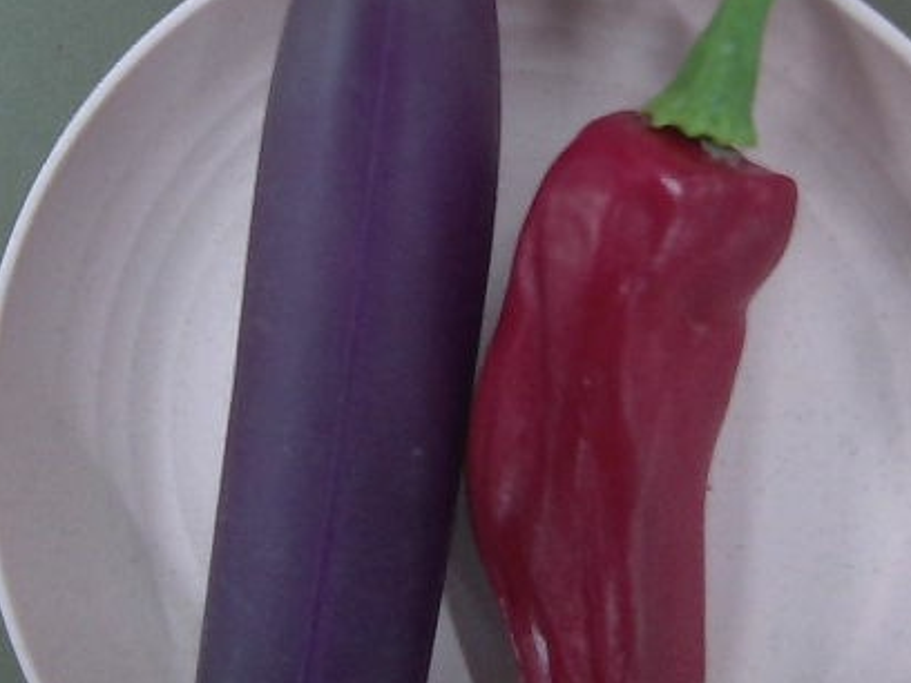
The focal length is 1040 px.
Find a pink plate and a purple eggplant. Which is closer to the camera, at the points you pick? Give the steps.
Pink plate: at (900, 472), depth ≈ 19.6 cm
Purple eggplant: at (356, 356), depth ≈ 15.8 cm
Depths: 15.8 < 19.6
Closer: purple eggplant
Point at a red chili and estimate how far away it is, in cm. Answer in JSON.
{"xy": [624, 402], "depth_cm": 16.4}
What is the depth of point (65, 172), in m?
0.197
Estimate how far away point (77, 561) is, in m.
0.208
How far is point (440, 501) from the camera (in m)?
0.172
